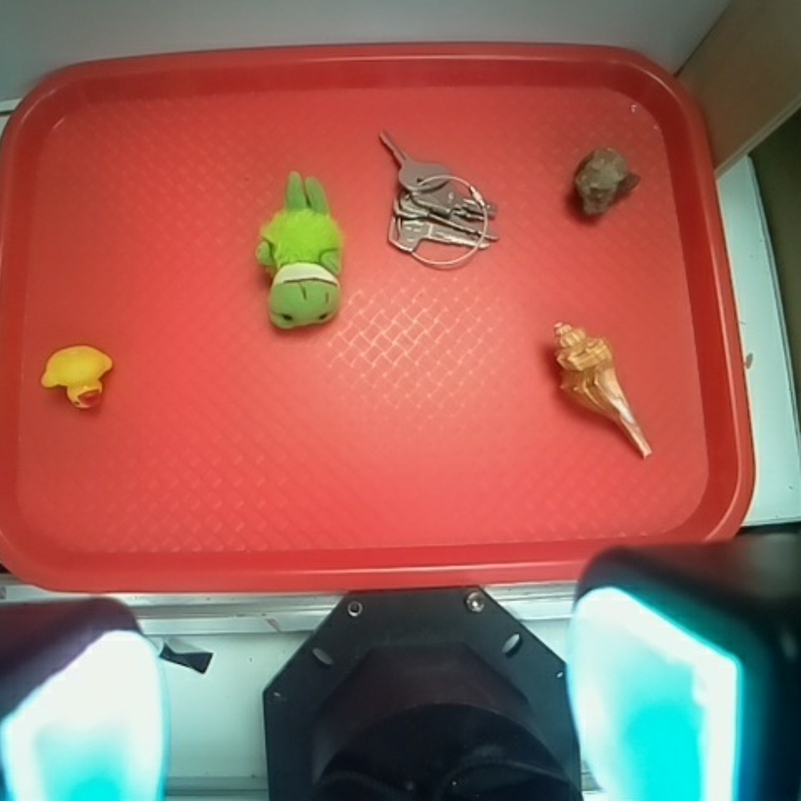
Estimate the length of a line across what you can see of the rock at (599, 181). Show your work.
True size ≈ 3.5 cm
Endpoints: (579, 199), (624, 160)
Size in pixels = √((624 − 579)² + (199 − 160)²) = 60 px
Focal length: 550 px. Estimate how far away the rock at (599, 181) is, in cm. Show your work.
Distance from the camera = focal length × true size / size in pixels = 550 × 3.5 / 60 = 32.1 cm
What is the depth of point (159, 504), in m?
0.296
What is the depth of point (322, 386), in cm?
30.5
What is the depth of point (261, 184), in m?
0.318
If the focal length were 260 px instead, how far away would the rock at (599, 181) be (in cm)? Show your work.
Distance from the camera = focal length × true size / size in pixels = 260 × 3.5 / 60 = 15.2 cm
